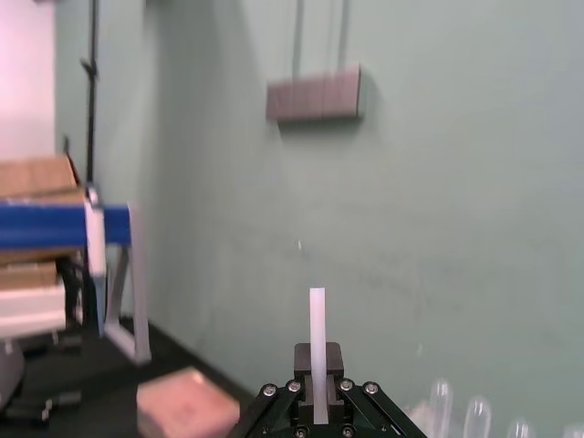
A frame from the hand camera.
Question: For pixel (509, 197) and pixel (194, 323), whose distance to the camera is larger? Tell me briefly.
Answer: Pixel (194, 323).

Question: Tell me if pixel (122, 377) is beyond 100cm from the camera. (yes/no)
Answer: No

Question: Depth of pixel (215, 172) from the viewer? Tell me briefly.
Answer: Somewhere near 108.5cm.

Question: Checking: how far is pixel (30, 317) from my camera right now? Tell me briefly.
Answer: Close to 150.8cm.

